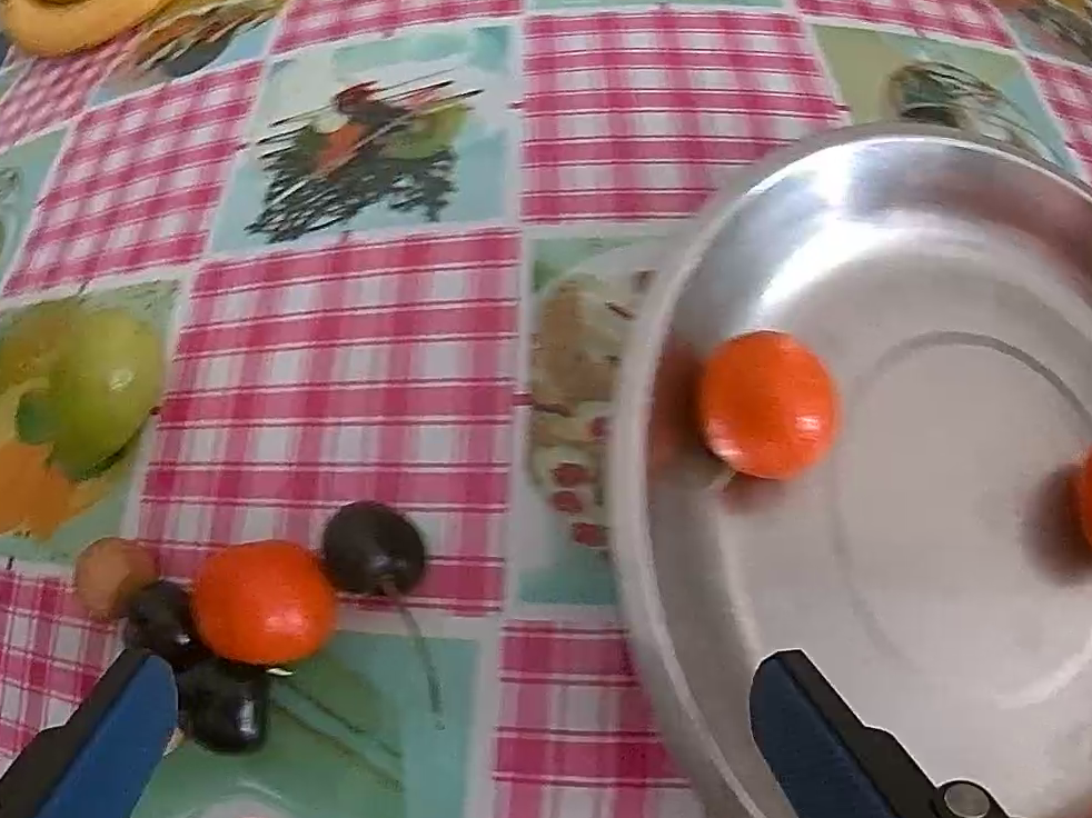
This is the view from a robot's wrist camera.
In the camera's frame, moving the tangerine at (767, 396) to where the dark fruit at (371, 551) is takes 3.7in to the left, 1.5in down and 0.7in forward.
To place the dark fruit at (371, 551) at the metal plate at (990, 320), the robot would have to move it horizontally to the right in the image.
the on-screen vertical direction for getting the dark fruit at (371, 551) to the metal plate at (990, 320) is up
